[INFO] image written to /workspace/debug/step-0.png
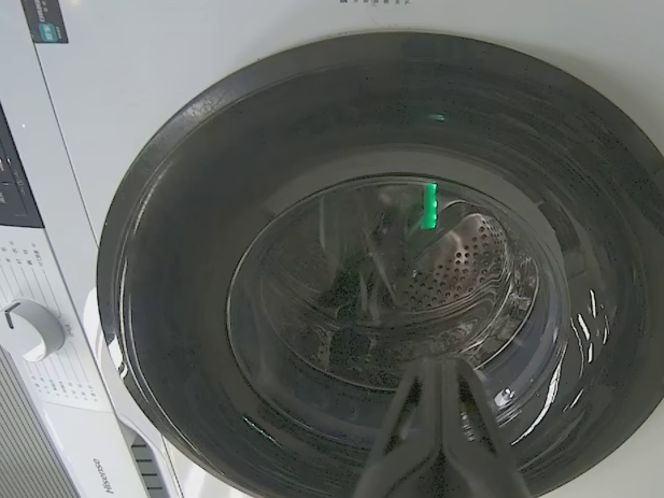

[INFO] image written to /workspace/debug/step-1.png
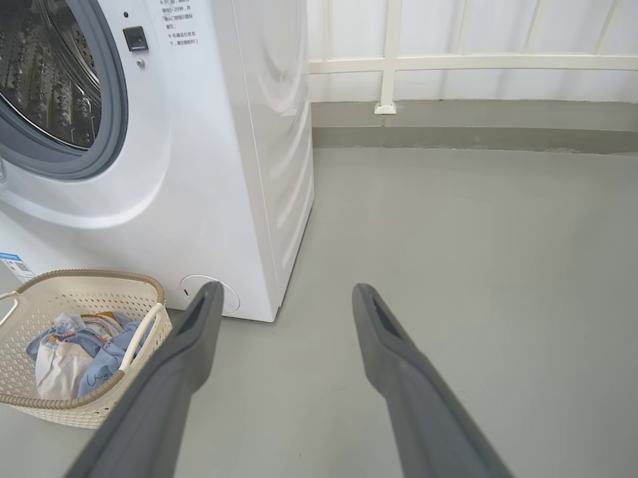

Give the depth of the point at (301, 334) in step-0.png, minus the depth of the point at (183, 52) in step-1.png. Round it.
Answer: 22cm.
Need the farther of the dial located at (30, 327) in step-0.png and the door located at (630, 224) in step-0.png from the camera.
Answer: The dial.
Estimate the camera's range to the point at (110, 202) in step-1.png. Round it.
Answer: 46cm.
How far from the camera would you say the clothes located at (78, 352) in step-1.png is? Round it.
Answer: 46cm.
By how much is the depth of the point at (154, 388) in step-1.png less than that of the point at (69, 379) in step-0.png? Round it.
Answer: 47cm.
